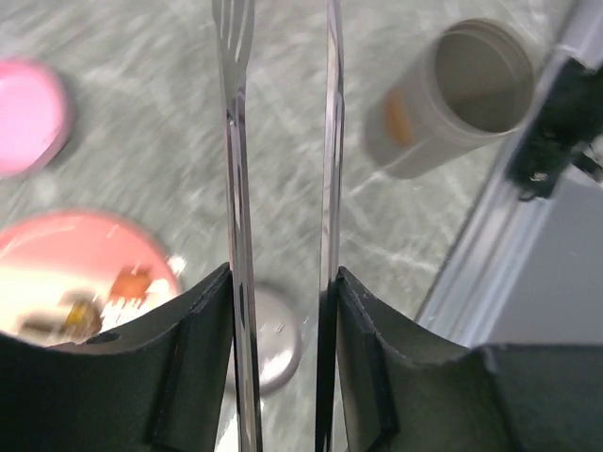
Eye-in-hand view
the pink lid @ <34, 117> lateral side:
Left.
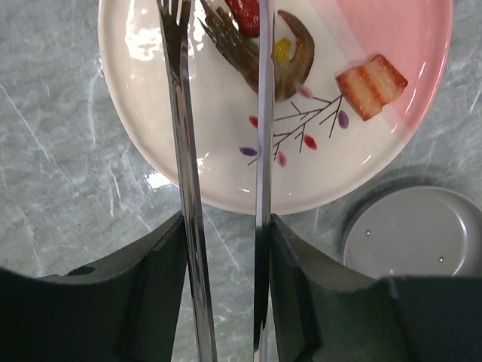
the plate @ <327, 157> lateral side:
Right.
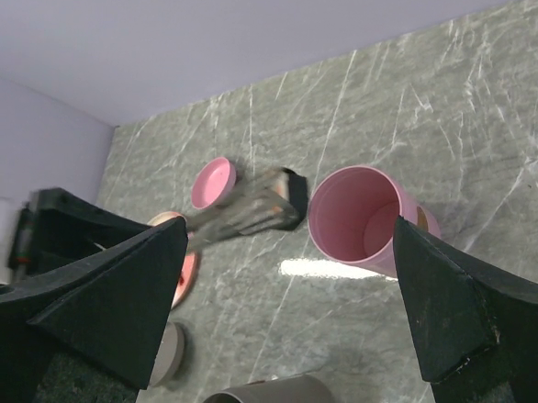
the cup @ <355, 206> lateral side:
Right.
